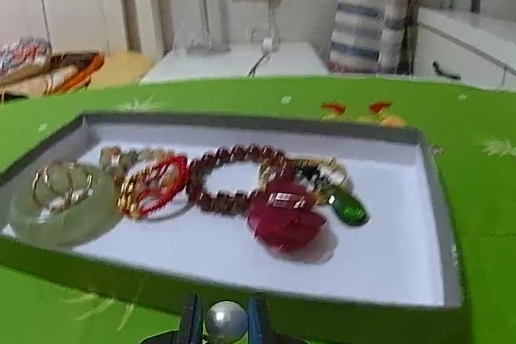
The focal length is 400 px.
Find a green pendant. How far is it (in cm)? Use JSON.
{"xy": [351, 212], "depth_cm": 23.1}
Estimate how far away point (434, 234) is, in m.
0.199
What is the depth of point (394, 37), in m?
0.828
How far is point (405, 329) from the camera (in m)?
0.150
